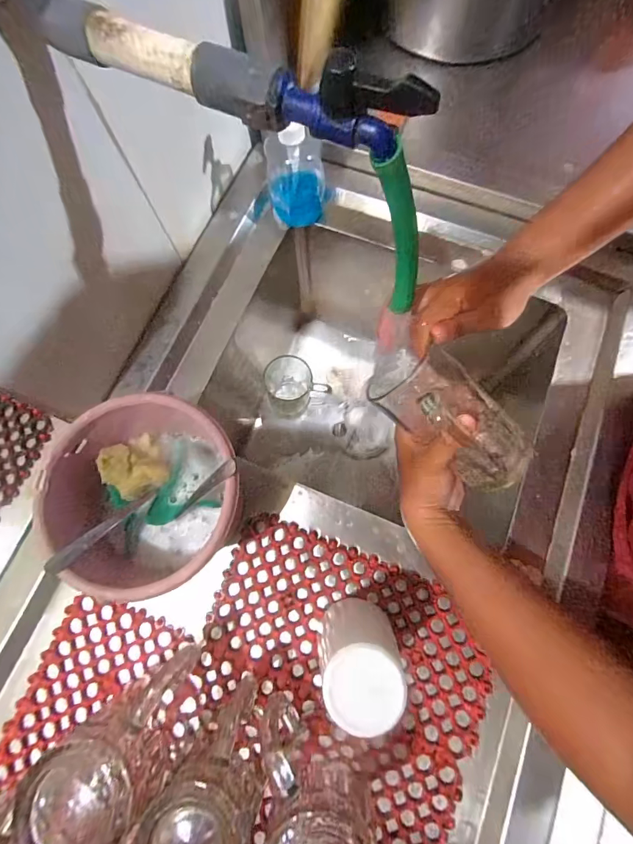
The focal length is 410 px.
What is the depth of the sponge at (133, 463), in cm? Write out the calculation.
Endpoints: (101, 481), (167, 458)
Physical span ~ 7.1 cm
Apparent span = sqrt((167 - 101)**2 + (481 - 458)**2) = 70 px
Distance from the camera = focal length * physical span / apparent span = 410 * 7.1 / 70 = 41.6 cm
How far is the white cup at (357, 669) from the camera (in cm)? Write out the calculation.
Endpoints: (357, 597), (368, 740)
Physical span ~ 12.6 cm
Apparent span = sqrt((368 - 357)**2 + (740 - 597)**2) = 143 px
Distance from the camera = focal length * physical span / apparent span = 410 * 12.6 / 143 = 36.1 cm
